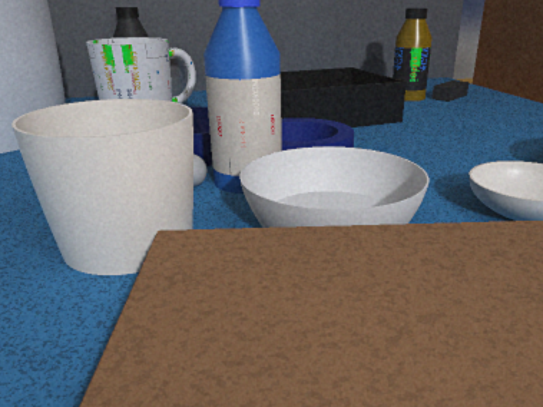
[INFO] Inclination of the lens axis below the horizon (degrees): 22
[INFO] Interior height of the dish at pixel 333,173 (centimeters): 3.2
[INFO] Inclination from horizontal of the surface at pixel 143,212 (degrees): 84
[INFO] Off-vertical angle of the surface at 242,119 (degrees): 0
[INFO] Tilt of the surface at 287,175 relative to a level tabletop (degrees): 67
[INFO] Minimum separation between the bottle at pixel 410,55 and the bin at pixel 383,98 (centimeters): 6.9
